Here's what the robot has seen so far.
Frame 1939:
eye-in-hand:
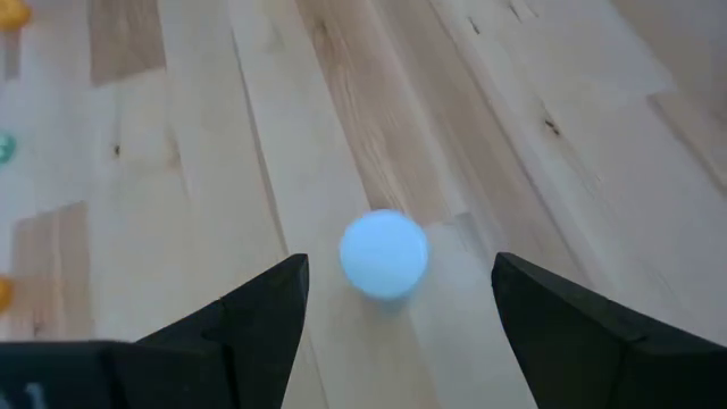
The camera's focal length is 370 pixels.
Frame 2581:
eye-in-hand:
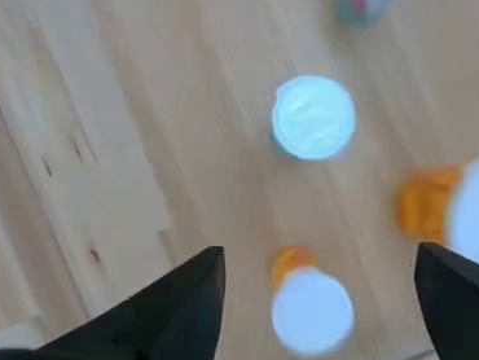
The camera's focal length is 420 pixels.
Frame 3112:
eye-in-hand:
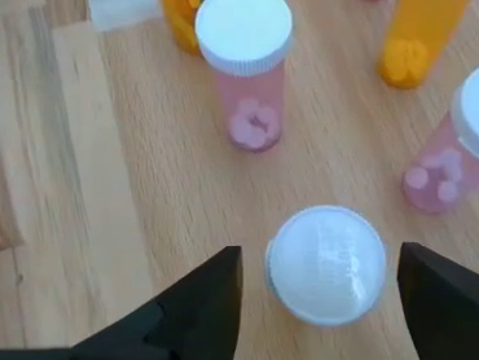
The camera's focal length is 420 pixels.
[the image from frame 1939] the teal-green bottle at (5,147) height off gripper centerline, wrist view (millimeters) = 15 up
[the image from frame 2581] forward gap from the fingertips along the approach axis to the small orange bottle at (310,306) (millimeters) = 16
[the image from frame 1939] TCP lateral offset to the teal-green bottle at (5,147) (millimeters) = 214 left
